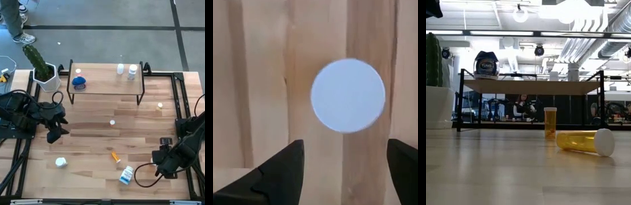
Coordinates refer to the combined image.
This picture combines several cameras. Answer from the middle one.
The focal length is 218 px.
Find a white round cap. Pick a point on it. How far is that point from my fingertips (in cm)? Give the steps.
Where the fingertips would meet: at (349, 148), depth ≈ 10.9 cm
White round cap: at (348, 96), depth ≈ 12.9 cm
Ahead = object depth - fingertip depth = 12.9 - 10.9 = 2.0 cm
Right of the fingertips ≈ 0.2 cm
Down from the fingertips ≈ -2.8 cm
Total distance = √(ahead² + right² + down²) = √(2.0² + 0.2² + (-2.8)²) = 3.4 cm
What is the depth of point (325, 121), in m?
0.131
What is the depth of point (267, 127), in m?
0.206
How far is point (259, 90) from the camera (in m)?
0.197
